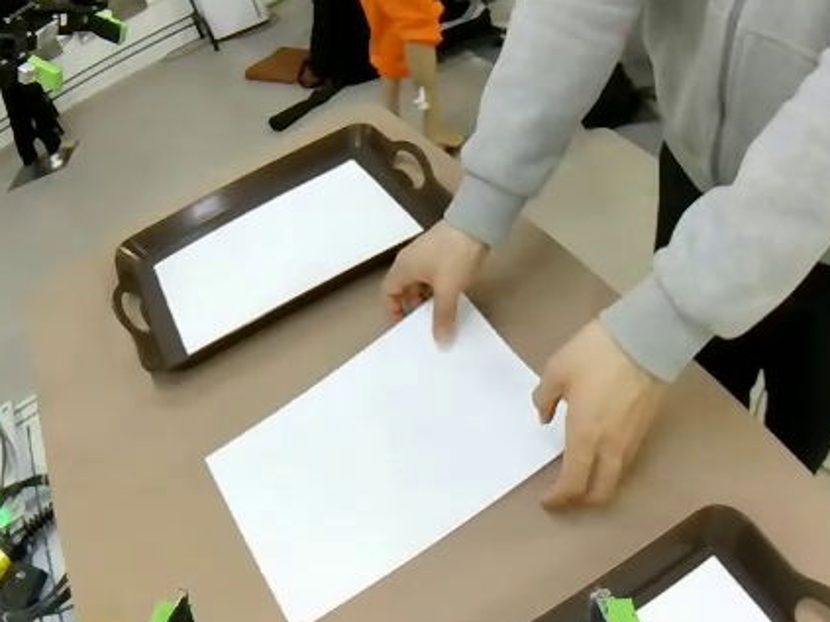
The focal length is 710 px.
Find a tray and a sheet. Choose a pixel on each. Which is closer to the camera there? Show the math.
Tray: pixel (393, 163), depth ≈ 87.5 cm
Sheet: pixel (397, 448), depth ≈ 62.0 cm
Comparison: 62.0 < 87.5
Answer: sheet
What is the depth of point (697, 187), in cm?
67.8
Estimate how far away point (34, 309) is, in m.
0.919
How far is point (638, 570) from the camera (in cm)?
47.8
